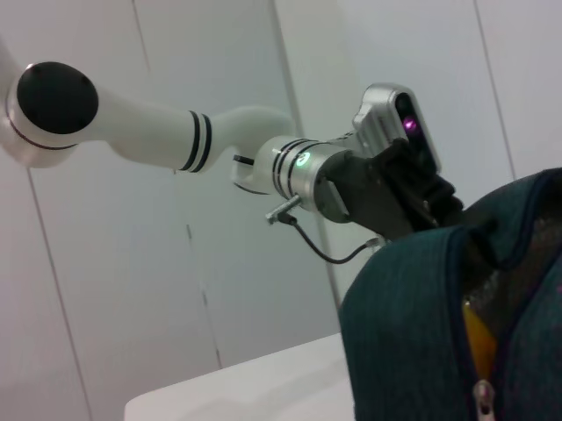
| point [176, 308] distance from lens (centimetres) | 138.1 |
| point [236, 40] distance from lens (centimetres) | 142.5 |
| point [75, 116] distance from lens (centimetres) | 41.3 |
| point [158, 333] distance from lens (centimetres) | 137.3 |
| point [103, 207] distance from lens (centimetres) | 137.9 |
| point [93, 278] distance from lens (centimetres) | 136.2 |
